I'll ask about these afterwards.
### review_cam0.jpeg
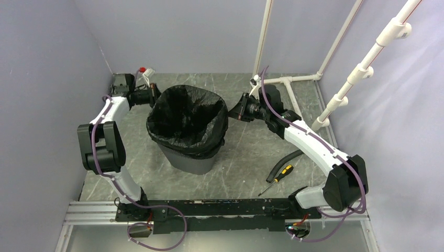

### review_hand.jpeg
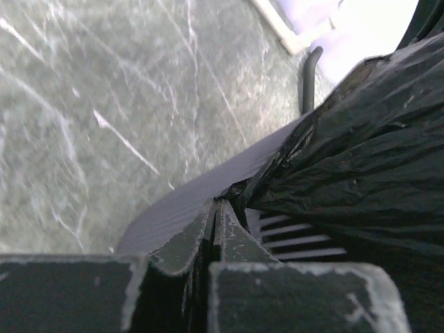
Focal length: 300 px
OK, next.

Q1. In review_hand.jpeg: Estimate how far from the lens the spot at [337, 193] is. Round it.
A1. Approximately 0.15 m.

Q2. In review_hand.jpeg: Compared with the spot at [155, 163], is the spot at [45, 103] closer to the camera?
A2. Yes.

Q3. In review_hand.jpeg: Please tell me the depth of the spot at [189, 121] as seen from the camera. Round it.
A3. Approximately 0.42 m.

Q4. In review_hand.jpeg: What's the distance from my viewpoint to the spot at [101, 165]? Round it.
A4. Approximately 0.31 m.

